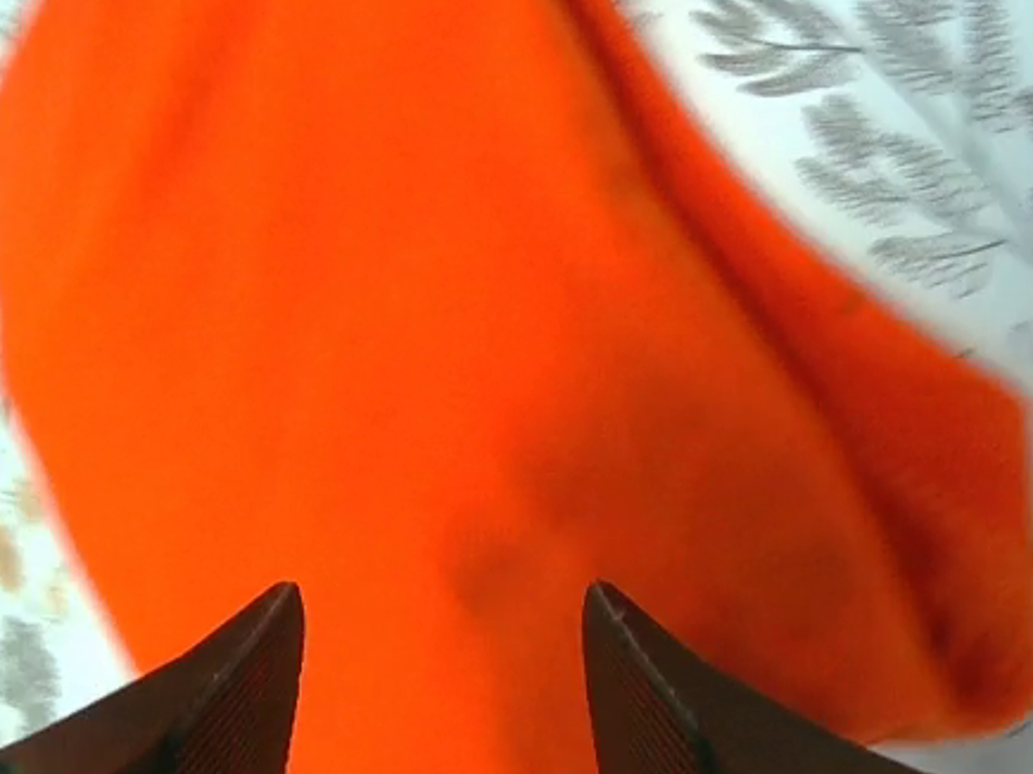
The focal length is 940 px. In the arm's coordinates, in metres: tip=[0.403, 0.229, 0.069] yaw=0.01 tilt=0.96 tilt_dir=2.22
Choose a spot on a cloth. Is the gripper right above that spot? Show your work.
Cloth: at (393, 307)
Where the gripper would land: (576, 558)
Error right in the image: about -0.044 m
Error up in the image: about 0.047 m
Image right, in the arm's axes = (cos(yaw), sin(yaw)) = (cos(0.01), sin(0.01)) = (1.000, 0.010)
Image up, in the arm's axes = (-sin(yaw), cos(yaw)) = (-0.010, 1.000)
Move = error right * image right + error up * image up = -0.044 * (1.000, 0.010) + 0.047 * (-0.010, 1.000) = (-0.044, 0.047) m
Goal = tip + move = (0.403, 0.229) + (-0.044, 0.047) = (0.359, 0.276) m
Length of the move = sqrt((-0.044)^2 + 0.047^2) = 0.064 m
Lined up (within 0.02 m)? 0.064 >= 0.02, so no
